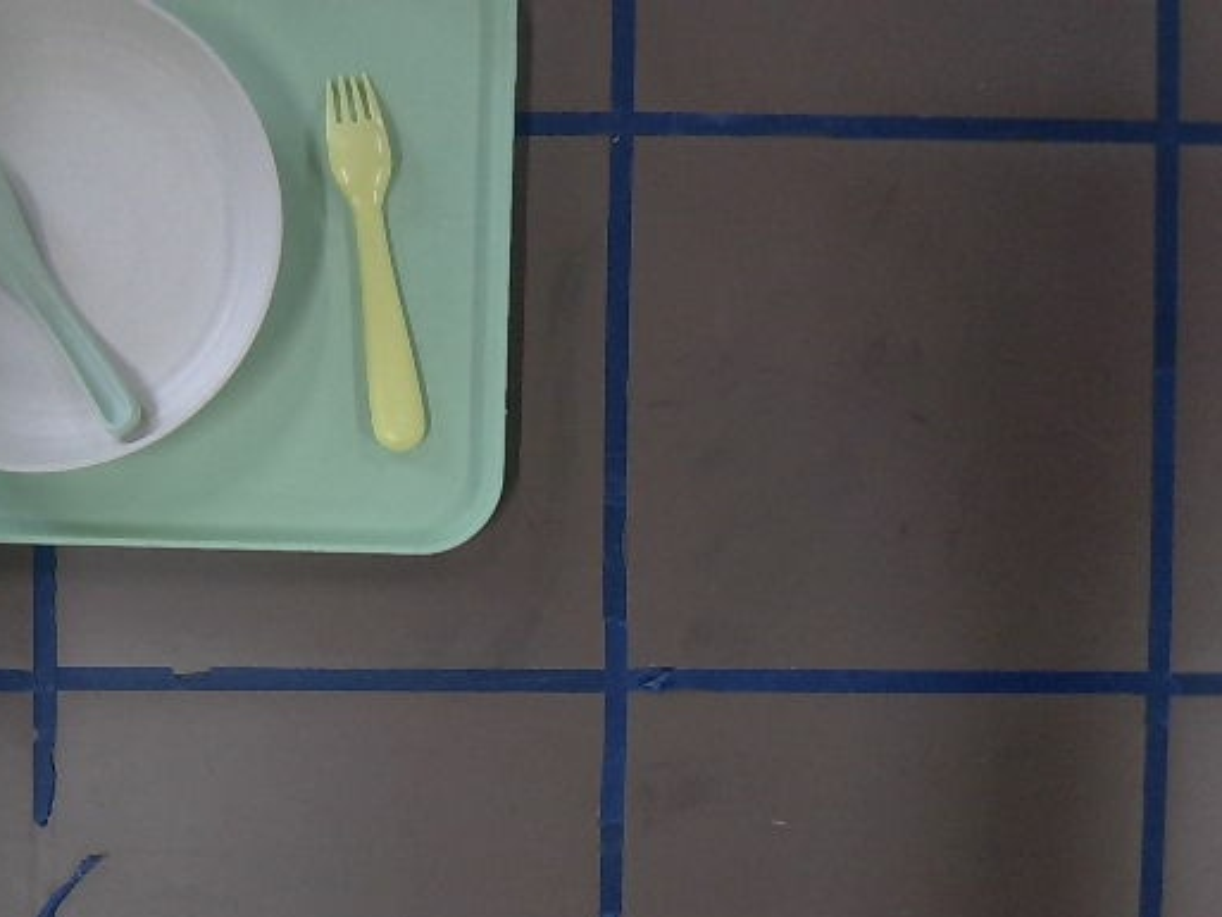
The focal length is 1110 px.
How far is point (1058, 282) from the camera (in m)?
0.47
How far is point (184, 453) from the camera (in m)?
0.47
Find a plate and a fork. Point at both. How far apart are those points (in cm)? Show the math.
Plate: at (146, 144), depth ≈ 46.5 cm
Fork: at (379, 298), depth ≈ 46.2 cm
Offset in the image plane ≈ 11.9 cm
Depth offset = 46.5 − 46.2 = 0.3 cm
Total distance = √(offset in the image plane² + depth offset²) = √(11.9² + 0.3²) = 11.9 cm
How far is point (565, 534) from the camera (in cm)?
47.7
